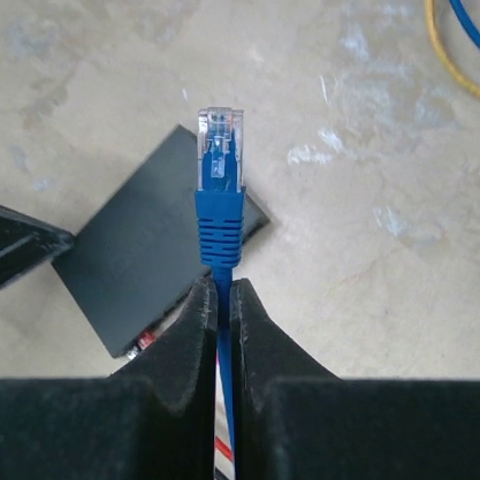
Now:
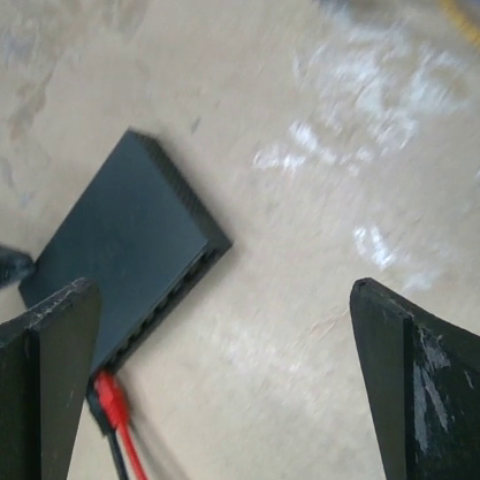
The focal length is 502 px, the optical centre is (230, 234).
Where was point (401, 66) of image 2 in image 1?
[408, 93]
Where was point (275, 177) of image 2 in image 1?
[307, 169]
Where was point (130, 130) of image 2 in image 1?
[181, 128]
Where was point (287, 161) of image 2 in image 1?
[317, 157]
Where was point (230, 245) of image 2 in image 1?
[268, 222]
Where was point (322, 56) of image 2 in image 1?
[346, 81]
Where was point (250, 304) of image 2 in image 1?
[286, 267]
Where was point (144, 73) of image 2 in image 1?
[180, 79]
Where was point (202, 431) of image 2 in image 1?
hidden
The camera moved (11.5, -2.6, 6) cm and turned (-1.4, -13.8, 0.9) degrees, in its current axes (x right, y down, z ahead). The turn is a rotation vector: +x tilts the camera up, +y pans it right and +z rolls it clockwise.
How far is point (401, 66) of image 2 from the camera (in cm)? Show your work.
Match in image 1: (408, 93)
Lens distortion: small
With the camera's turn undone = (408, 93) rotated by (1.4, 13.8, -0.9) degrees = (559, 56)
Disparity in x = 559 - 401 = 158 px
Pixels from centre = 559 - 230 = 329 px
Depth = (focal length × move right - pixels from centre × move ahead) / disparity = (502 × 11.5 - 329 × 6) / 158 = (5773 - 1974) / 158 = 3799 / 158 = 24.0 cm
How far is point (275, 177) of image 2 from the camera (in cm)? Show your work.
Match in image 1: (307, 169)
Lens distortion: small
With the camera's turn undone = (307, 169) rotated by (1.4, 13.8, -0.9) degrees = (437, 149)
Disparity in x = 437 - 275 = 162 px
Pixels from centre = 437 - 230 = 207 px
Depth = (focal length × move right - pixels from centre × move ahead) / disparity = (502 × 11.5 - 207 × 6) / 162 = (5773 - 1242) / 162 = 4531 / 162 = 28.0 cm
